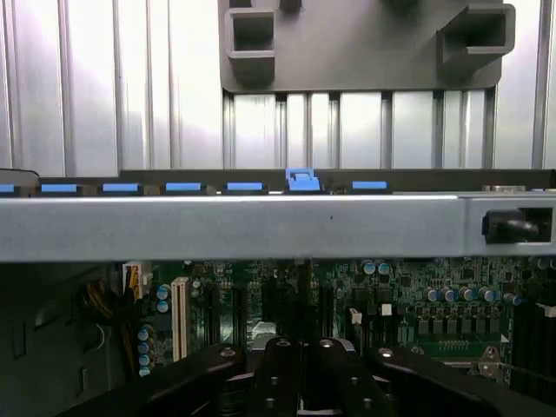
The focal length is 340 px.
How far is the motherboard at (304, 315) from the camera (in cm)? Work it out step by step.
True span ~ 27.2 cm
Endpoints: (139, 318), (513, 312)
Span in pixels = sqrt((513 - 139)**2 + (318 - 312)**2) = 374 px
Distance = focal length * true span / span in pixels = 340 * 27.2 / 374 = 24.7 cm
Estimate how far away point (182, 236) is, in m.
0.090
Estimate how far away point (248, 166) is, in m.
0.258
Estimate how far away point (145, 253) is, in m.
0.090
